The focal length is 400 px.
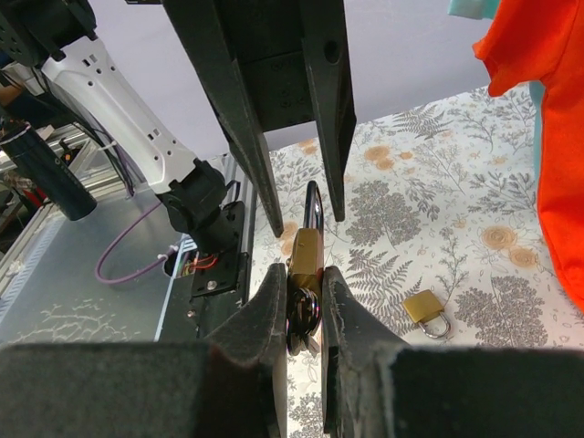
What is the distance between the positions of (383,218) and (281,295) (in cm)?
48.2

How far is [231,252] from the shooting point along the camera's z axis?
2.019 feet

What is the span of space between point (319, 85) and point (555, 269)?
34.7 cm

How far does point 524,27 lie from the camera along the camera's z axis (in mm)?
310

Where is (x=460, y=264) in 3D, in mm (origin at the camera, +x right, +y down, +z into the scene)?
(205, 55, 470)

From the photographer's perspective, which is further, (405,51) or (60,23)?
(405,51)

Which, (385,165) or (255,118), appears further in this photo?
(385,165)

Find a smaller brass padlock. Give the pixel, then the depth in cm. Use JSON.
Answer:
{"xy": [425, 310], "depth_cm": 42.6}

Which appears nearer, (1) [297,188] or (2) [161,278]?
(2) [161,278]

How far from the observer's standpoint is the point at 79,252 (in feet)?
2.575

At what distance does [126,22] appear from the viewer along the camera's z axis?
2.320ft

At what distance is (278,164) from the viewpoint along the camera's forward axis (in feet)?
2.550

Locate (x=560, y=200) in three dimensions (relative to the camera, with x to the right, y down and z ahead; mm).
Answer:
(262, -18, 370)

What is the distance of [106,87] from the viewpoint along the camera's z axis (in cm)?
47.2

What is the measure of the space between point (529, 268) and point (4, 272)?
3.107 feet

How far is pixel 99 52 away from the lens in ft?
1.539

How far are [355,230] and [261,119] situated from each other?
0.379 m

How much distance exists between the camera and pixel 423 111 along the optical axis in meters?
0.743
